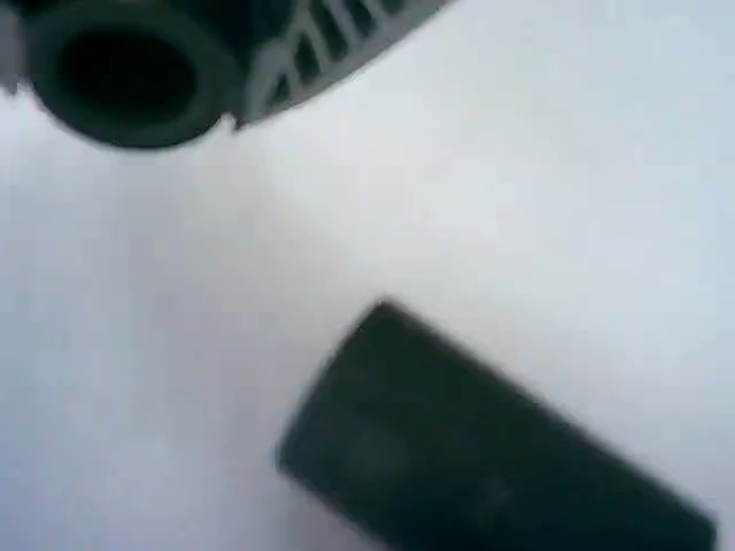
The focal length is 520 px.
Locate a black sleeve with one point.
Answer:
[124,71]

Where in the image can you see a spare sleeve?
[482,448]

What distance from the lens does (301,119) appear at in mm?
124
